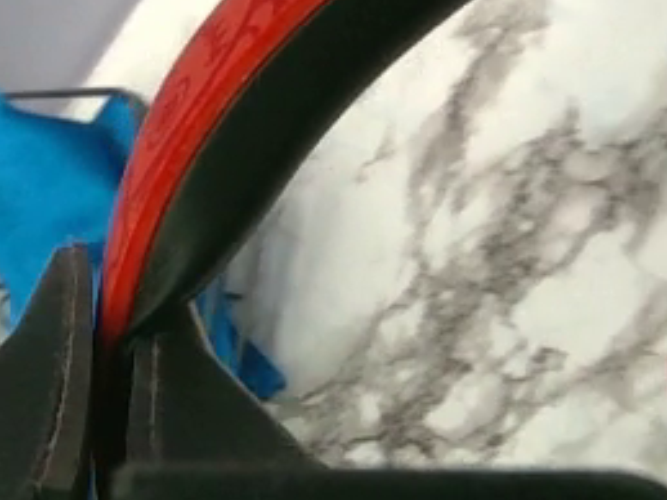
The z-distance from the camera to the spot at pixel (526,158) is 0.465 m.
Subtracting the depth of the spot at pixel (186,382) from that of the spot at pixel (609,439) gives 0.327 m.
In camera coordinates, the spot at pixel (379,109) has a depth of 0.515 m.
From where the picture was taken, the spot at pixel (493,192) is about 0.472 m away.
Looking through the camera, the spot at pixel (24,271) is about 0.444 m away.
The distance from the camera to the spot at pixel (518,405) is 0.448 m.
